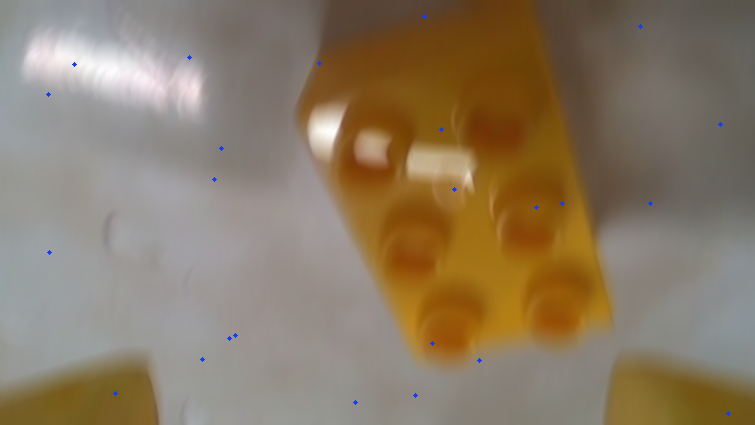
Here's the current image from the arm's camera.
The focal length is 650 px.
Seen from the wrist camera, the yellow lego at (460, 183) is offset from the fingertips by 0.01 meters to the right.
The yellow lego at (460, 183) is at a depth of 0.08 meters.
